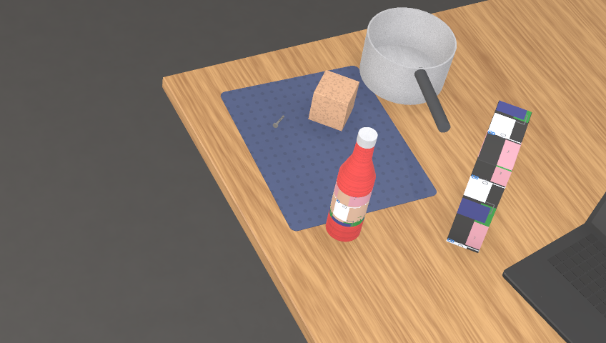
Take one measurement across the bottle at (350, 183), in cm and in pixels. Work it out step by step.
Physical size ≈ 5.9 cm
Edges: (336, 179), (372, 189)
Size in pixels = √((372 - 336)² + (189 - 179)²) = 37 px
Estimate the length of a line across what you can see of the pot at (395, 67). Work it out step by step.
Physical size ≈ 16.4 cm
Edges: (360, 64), (447, 72)
Size in pixels = √((447 - 360)² + (72 - 64)²) = 87 px
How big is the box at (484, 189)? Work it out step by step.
Physical size ≈ 25.4 cm
Edges: (463, 247), (516, 106)
Size in pixels = √((516 - 463)² + (247 - 106)²) = 151 px
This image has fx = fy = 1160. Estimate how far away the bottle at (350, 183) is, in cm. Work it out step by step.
Distance = focal length × physical size / size in pixels = 1160 × 5.9 / 37 = 185.0 cm
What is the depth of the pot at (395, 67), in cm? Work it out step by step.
Distance = focal length × physical size / size in pixels = 1160 × 16.4 / 87 = 218.7 cm
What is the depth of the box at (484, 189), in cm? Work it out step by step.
Distance = focal length × physical size / size in pixels = 1160 × 25.4 / 151 = 195.1 cm
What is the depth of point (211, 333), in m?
2.839
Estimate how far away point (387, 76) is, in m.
2.143
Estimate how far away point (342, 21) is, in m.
3.683
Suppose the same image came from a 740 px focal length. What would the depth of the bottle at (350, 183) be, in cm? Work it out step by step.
Distance = focal length × physical size / size in pixels = 740 × 5.9 / 37 = 118.0 cm
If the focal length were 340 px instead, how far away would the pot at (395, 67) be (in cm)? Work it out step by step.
Distance = focal length × physical size / size in pixels = 340 × 16.4 / 87 = 64.1 cm
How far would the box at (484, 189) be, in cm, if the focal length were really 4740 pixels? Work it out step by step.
Distance = focal length × physical size / size in pixels = 4740 × 25.4 / 151 = 797.3 cm
